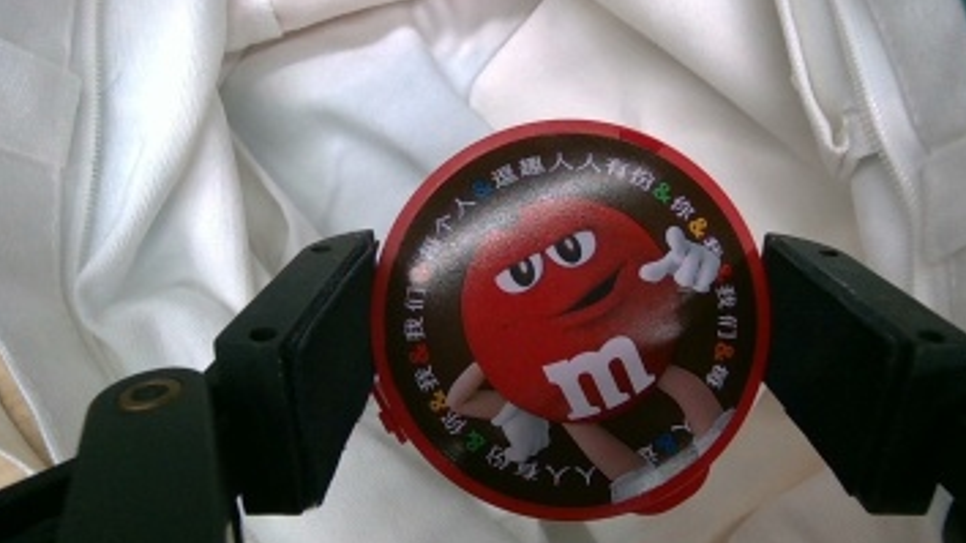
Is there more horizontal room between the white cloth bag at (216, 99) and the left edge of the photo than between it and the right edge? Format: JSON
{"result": "no"}

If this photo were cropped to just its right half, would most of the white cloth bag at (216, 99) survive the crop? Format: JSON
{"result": "no"}

